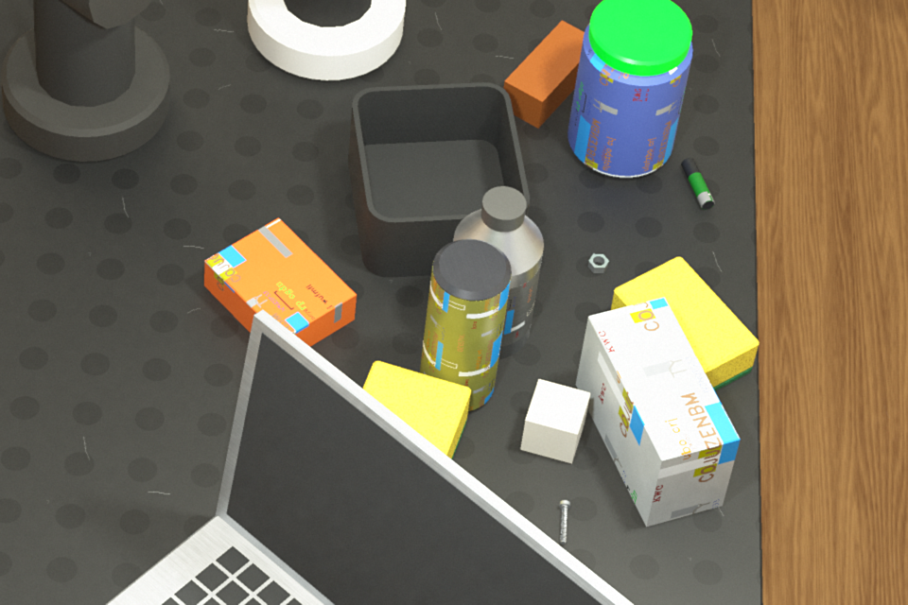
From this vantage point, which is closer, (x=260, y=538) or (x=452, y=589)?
(x=452, y=589)

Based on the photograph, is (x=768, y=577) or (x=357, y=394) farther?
(x=768, y=577)

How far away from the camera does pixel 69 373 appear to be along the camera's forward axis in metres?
2.030

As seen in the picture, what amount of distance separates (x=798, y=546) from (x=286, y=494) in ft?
4.413

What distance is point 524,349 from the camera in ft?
6.811

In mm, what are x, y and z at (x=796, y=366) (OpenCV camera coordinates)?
(386, 72, 3289)

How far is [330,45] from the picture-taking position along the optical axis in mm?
2197

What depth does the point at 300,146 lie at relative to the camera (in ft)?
7.146

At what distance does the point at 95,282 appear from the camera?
2082mm

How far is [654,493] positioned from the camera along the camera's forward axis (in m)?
1.957

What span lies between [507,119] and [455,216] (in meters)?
0.108

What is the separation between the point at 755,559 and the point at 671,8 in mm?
416

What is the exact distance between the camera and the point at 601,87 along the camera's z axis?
2115 millimetres

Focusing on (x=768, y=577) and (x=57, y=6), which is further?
(x=768, y=577)

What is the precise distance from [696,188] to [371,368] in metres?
0.297

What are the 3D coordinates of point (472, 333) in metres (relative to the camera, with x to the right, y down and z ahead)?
(0.012, 0.021, 1.961)

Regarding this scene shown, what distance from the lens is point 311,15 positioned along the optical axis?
2202 millimetres
